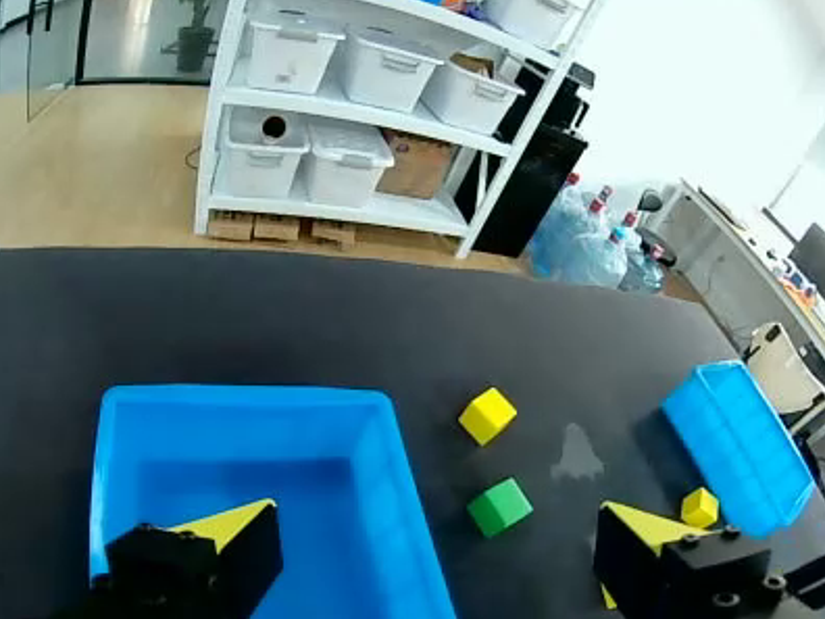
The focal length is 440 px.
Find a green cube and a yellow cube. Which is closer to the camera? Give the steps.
Green cube: at (503, 505), depth ≈ 29.4 cm
Yellow cube: at (488, 413), depth ≈ 34.8 cm
Comparison: 29.4 < 34.8
Closer to the camera: green cube
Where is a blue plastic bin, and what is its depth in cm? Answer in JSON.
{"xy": [738, 442], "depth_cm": 40.1}
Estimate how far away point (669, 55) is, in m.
1.864
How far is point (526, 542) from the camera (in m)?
0.310
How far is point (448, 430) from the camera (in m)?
0.355
